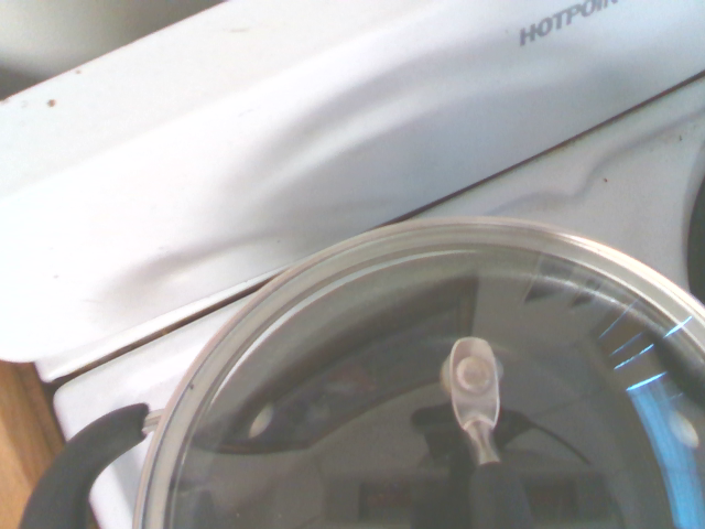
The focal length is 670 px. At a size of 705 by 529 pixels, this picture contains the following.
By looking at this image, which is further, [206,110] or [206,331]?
[206,331]

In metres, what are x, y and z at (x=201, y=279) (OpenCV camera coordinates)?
(-0.064, 0.009, 0.278)

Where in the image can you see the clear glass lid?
[364,363]

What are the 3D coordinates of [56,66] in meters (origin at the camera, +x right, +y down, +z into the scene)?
(-0.151, -0.097, 0.342)

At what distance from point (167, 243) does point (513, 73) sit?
0.469 ft

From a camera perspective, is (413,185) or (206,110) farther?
(413,185)

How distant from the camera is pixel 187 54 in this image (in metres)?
0.21

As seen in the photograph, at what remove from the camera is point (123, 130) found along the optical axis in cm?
20.2

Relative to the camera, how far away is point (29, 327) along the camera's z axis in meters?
0.25

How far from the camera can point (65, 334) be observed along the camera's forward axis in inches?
10.47

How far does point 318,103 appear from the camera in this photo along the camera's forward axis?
8.57 inches

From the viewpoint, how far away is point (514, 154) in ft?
1.02

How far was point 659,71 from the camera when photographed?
30.3 centimetres

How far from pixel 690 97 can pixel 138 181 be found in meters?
0.27

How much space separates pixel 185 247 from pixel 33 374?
9.8 centimetres

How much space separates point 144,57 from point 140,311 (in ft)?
0.37

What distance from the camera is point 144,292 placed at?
26.7 cm

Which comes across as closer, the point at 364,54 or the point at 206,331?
the point at 364,54
